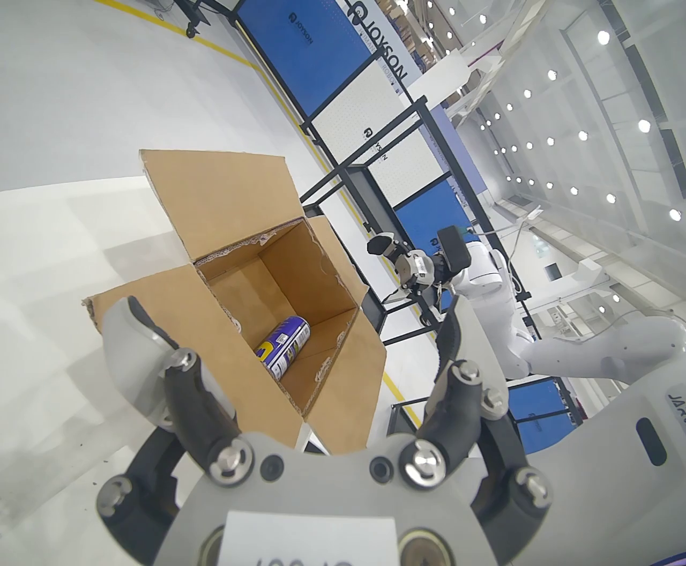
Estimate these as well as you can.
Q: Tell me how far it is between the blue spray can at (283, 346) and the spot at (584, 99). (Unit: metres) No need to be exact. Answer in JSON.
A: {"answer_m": 5.7}
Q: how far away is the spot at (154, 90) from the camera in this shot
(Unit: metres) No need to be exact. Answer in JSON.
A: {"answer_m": 1.4}
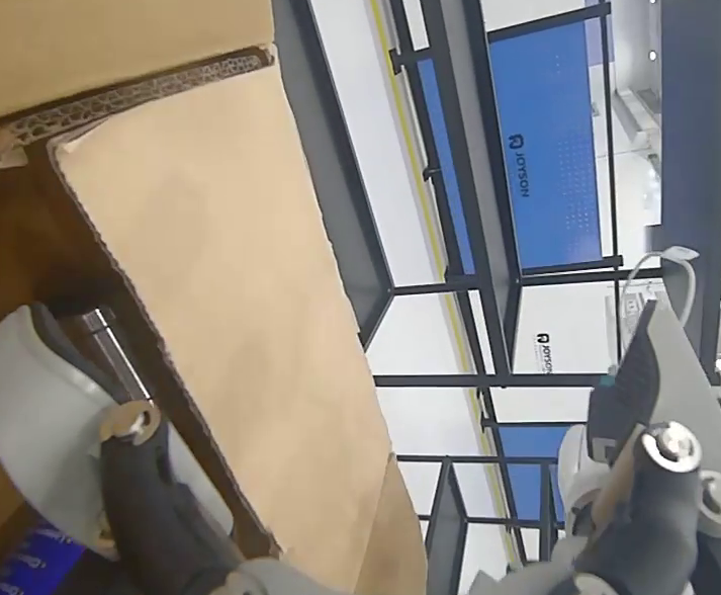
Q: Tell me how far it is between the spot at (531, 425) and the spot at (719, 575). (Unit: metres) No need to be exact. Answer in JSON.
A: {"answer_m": 4.1}
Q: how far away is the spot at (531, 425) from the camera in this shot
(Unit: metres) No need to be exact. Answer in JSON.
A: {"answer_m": 3.8}
